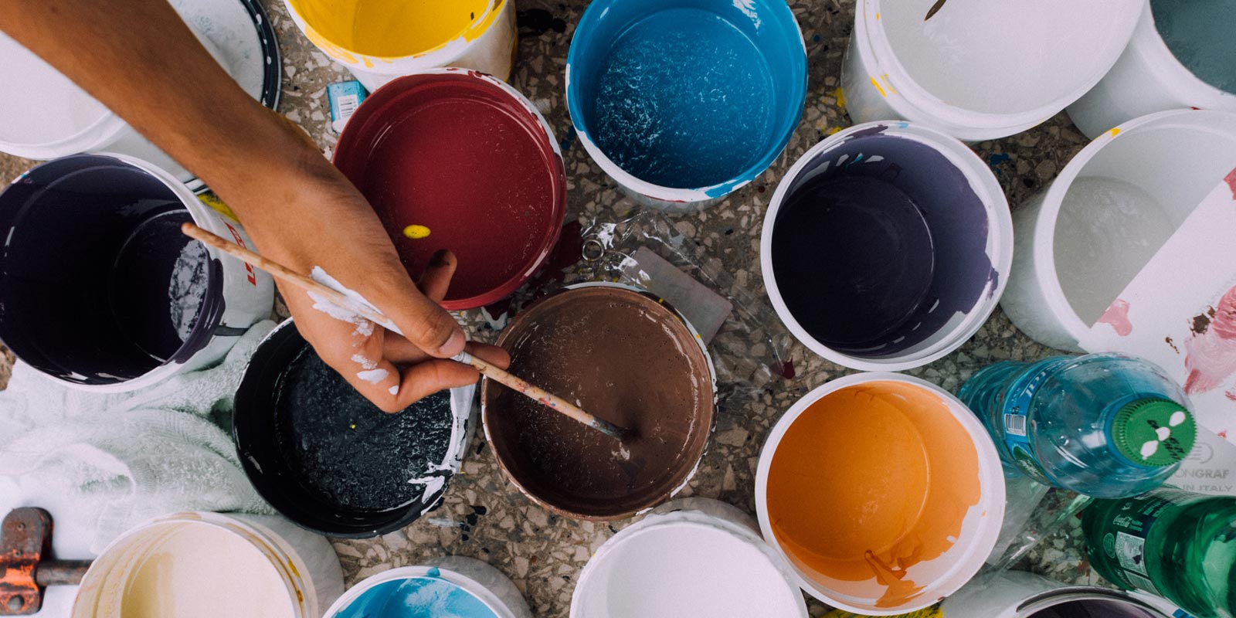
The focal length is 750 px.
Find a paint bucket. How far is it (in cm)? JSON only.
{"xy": [887, 246], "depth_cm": 50.9}
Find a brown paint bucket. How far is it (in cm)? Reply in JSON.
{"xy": [612, 387], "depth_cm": 48.6}
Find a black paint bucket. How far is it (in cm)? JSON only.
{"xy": [341, 444], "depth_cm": 51.3}
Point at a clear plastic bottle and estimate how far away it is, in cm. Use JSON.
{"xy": [1084, 420], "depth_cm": 42.9}
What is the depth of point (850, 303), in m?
0.51
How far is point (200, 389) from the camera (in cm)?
50.6
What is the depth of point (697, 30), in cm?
50.8
